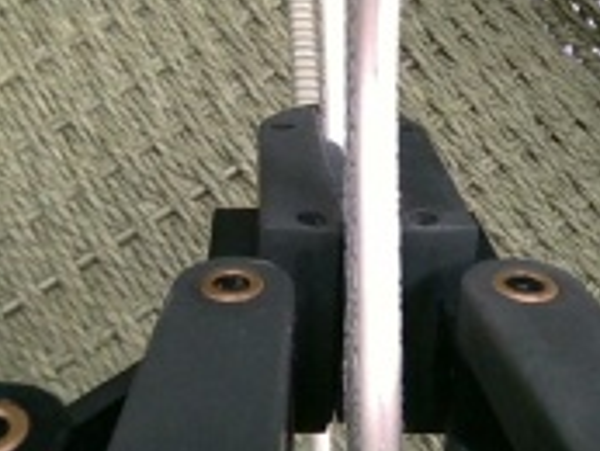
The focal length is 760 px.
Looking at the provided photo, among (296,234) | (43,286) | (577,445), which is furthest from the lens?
(43,286)

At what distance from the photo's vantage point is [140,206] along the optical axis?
243mm

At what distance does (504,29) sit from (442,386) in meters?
0.211

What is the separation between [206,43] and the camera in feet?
0.865

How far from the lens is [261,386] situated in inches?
2.53

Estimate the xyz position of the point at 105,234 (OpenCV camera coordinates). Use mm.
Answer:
(-62, 2, 240)

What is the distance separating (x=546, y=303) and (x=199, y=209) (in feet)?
0.583

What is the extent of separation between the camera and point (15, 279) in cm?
23.4

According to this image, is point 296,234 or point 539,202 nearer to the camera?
point 296,234

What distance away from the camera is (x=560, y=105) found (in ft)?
0.861

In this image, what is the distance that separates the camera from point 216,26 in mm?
267

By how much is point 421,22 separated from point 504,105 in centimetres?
4.3

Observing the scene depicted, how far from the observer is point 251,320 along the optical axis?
7.3 cm

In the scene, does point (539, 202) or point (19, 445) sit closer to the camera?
point (19, 445)

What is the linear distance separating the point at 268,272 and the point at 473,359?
0.022 metres

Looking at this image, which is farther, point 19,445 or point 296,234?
point 296,234

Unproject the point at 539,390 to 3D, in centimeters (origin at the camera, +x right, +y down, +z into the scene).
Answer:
(2.0, 1.4, 6.5)

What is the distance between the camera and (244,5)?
10.68 inches

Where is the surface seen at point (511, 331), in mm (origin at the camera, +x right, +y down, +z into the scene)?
(20, 10, 72)

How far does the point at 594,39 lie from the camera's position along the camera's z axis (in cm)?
26.2

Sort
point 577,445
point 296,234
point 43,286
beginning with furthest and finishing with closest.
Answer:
point 43,286
point 296,234
point 577,445

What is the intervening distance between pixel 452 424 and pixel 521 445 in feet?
0.068

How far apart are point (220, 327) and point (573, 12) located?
0.234m
